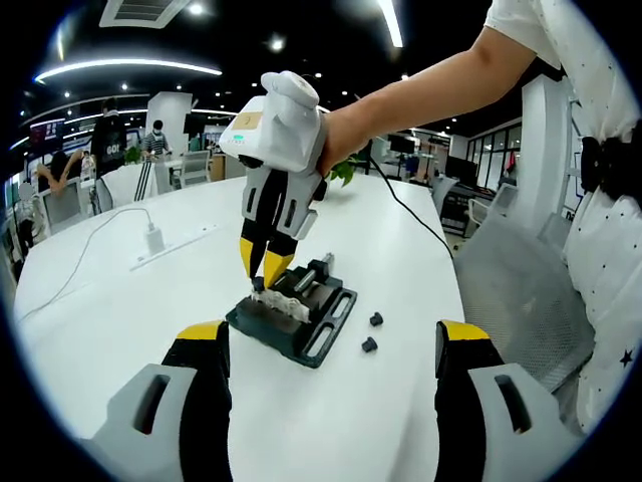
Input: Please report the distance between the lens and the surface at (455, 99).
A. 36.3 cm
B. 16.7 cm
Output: B. 16.7 cm
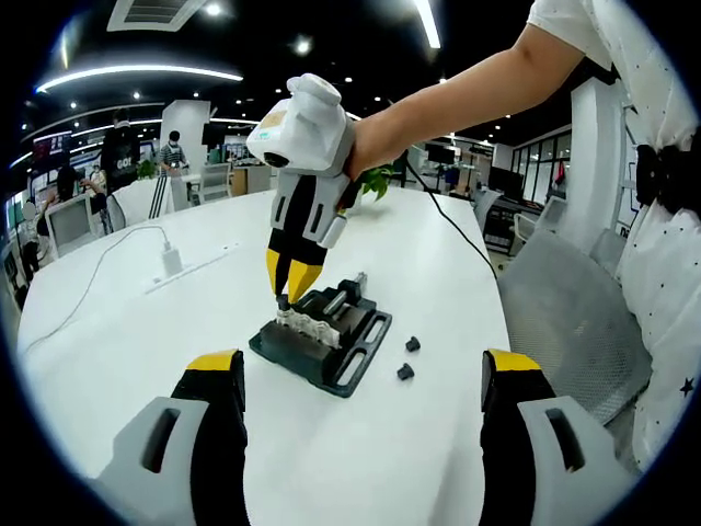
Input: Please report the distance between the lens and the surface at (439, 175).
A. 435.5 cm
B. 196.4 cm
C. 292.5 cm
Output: A. 435.5 cm
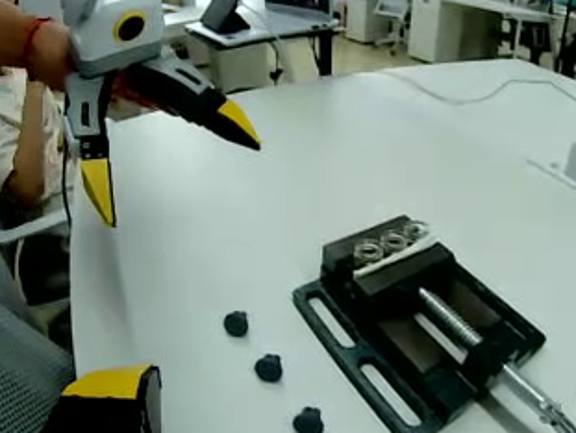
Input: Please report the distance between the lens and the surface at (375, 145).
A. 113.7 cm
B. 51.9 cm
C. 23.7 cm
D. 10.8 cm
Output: B. 51.9 cm
